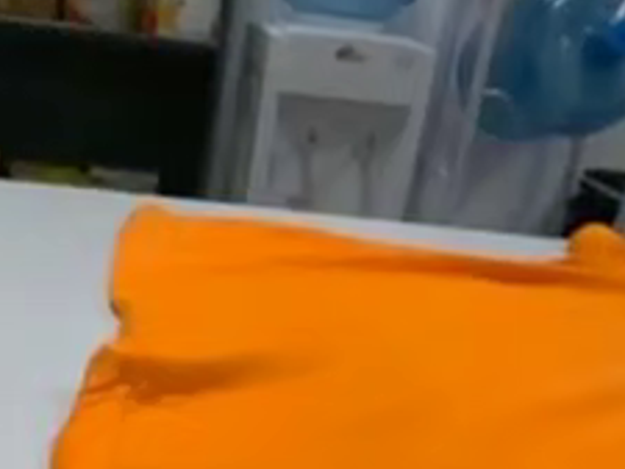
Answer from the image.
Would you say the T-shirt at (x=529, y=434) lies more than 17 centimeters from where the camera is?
yes
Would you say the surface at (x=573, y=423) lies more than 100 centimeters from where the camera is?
no
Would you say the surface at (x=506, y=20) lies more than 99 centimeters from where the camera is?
yes
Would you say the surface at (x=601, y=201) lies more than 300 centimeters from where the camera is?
no
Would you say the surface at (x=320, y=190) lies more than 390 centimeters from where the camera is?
no
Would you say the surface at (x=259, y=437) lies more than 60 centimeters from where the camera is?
no
